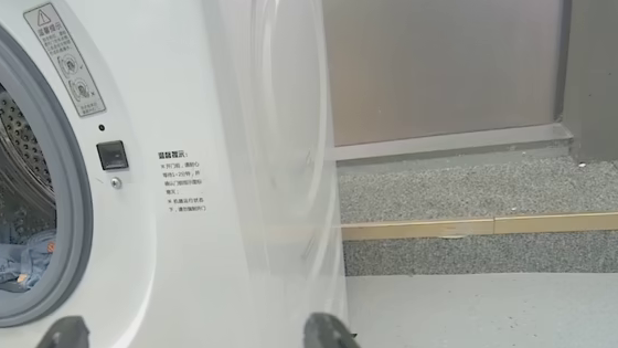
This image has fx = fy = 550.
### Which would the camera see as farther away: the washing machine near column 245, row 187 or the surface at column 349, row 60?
surface at column 349, row 60

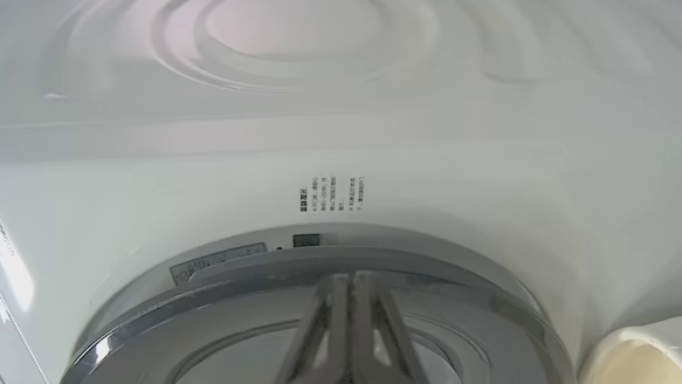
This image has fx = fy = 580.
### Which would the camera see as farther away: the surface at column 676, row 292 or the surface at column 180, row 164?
surface at column 676, row 292

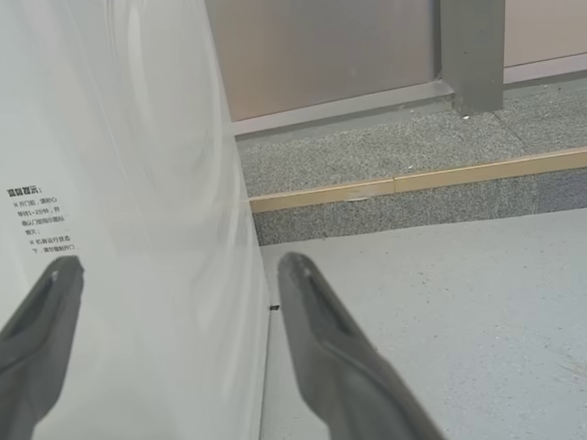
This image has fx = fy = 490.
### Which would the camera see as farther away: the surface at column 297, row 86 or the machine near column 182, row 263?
surface at column 297, row 86

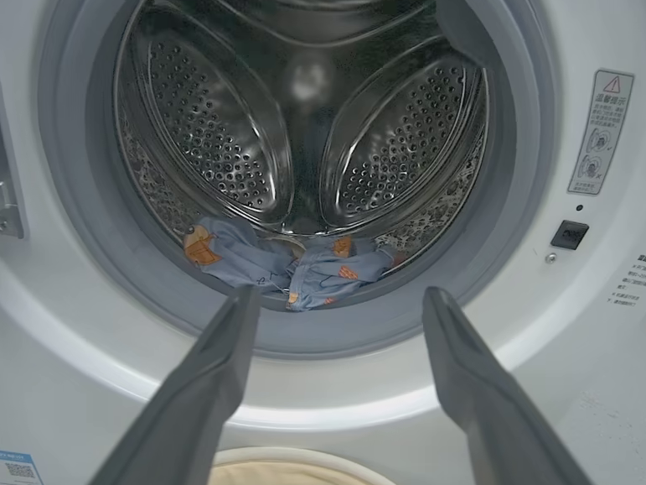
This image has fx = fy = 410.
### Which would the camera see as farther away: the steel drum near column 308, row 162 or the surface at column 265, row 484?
steel drum near column 308, row 162

